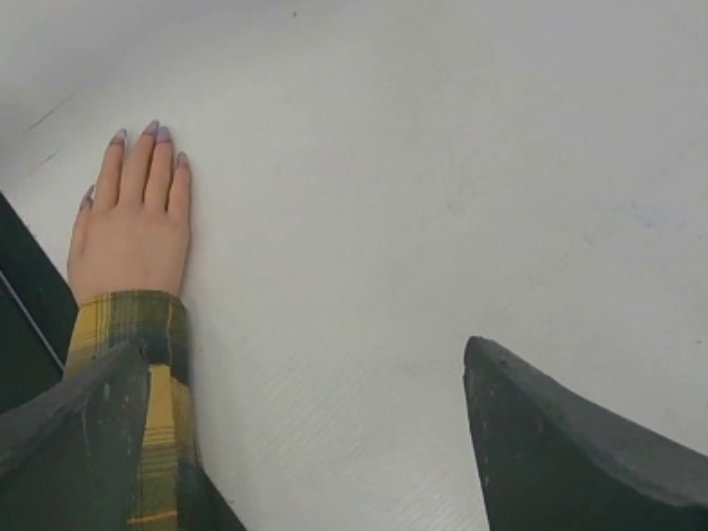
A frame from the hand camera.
1. depth check: the point at x=80, y=152 vs the point at x=611, y=136, which is farther
The point at x=80, y=152
2. Check: the point at x=318, y=94 nearer than 8 inches to camera?
No
3. Compare the depth of the point at x=336, y=58 and the point at x=531, y=358; which is closer to the camera?
The point at x=531, y=358
4. Could you estimate how far the point at x=553, y=437 is from the camera?
3.9 inches
5. What depth does the camera see the point at x=266, y=513 at?
15.7 inches
